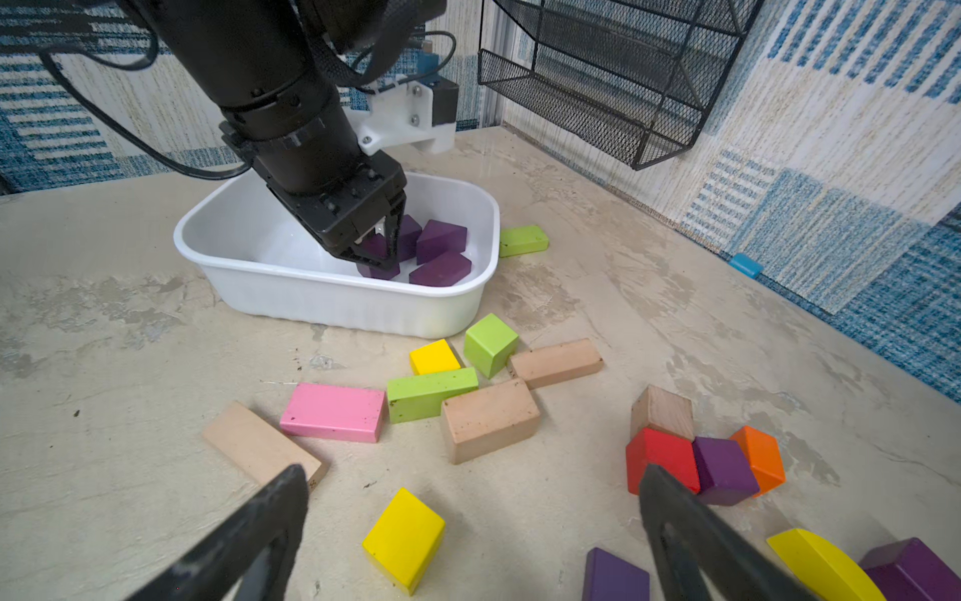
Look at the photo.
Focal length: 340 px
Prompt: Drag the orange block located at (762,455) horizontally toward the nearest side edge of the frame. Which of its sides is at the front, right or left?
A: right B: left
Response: A

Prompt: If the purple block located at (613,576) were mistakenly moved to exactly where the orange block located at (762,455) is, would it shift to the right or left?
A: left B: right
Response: B

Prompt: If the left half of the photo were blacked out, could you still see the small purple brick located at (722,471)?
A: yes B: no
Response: A

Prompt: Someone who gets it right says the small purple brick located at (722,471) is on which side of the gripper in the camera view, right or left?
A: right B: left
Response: A

